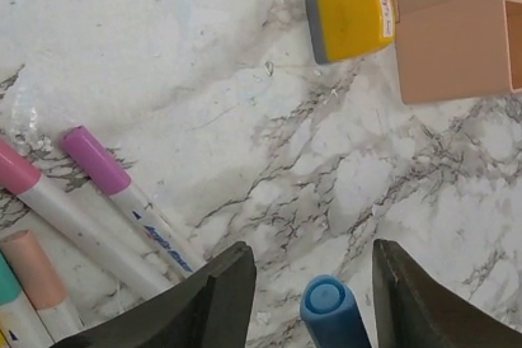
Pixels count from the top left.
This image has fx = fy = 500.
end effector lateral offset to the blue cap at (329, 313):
0.2 inches to the right
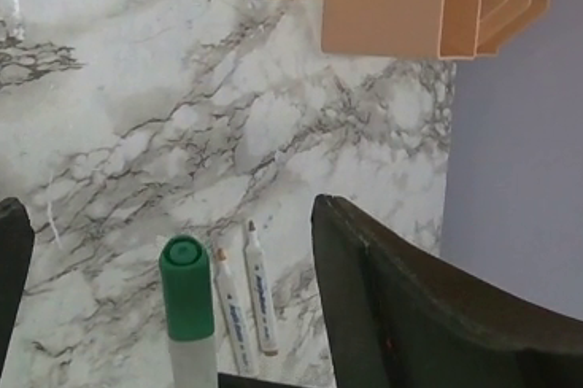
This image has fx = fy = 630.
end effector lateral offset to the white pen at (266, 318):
2.2 inches to the right
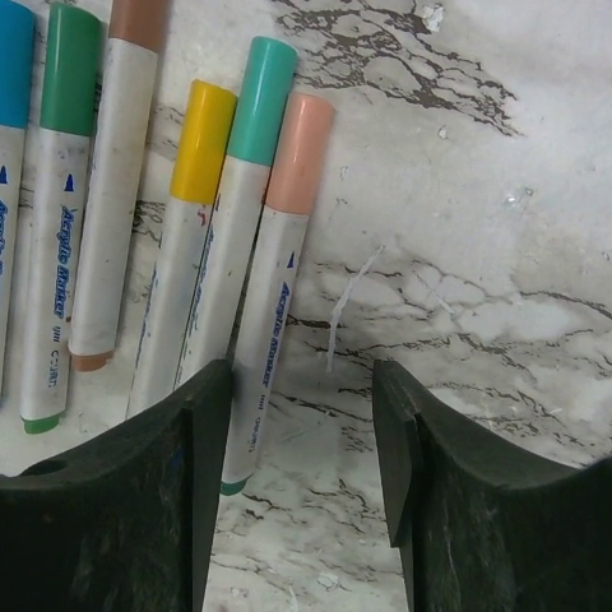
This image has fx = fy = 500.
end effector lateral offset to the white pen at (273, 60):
0.2 inches to the left
